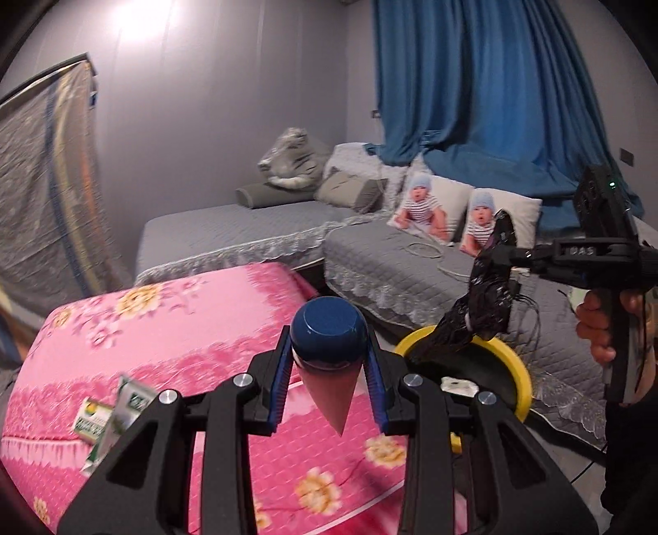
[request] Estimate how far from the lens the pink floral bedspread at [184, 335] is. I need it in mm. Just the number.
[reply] 383
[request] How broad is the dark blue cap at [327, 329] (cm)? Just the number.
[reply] 3.2
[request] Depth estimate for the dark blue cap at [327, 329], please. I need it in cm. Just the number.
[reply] 9.8
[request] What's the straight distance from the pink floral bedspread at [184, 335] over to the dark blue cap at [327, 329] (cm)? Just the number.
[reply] 39.6
